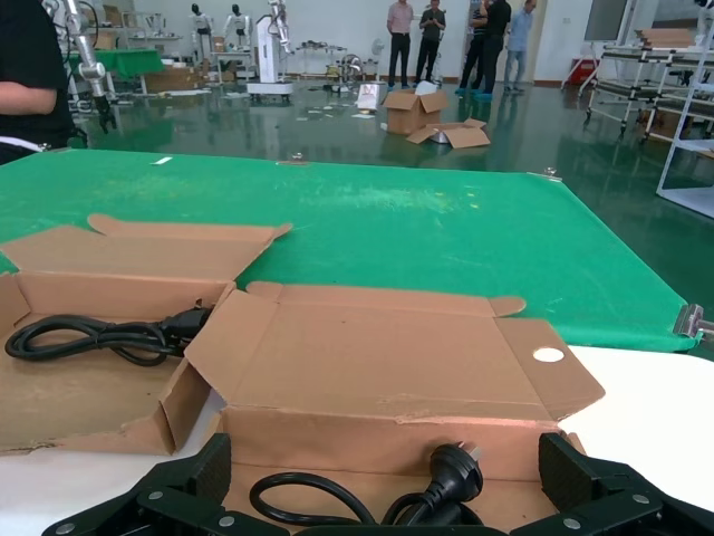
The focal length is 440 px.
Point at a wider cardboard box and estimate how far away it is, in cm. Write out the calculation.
Position in the image: (409, 112)
Opposite edges: (387, 114), (443, 108)
Size in the image = √((443 − 387)² + (114 − 108)²) = 56 px
True size ≈ 51.2 cm
Depth = focal length × true size ÷ size in the image = 440 × 51.2 ÷ 56 = 402.3 cm
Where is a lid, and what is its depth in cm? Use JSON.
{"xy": [125, 248], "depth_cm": 56.8}
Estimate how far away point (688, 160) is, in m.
3.552
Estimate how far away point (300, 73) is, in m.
6.566
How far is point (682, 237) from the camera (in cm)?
225.5
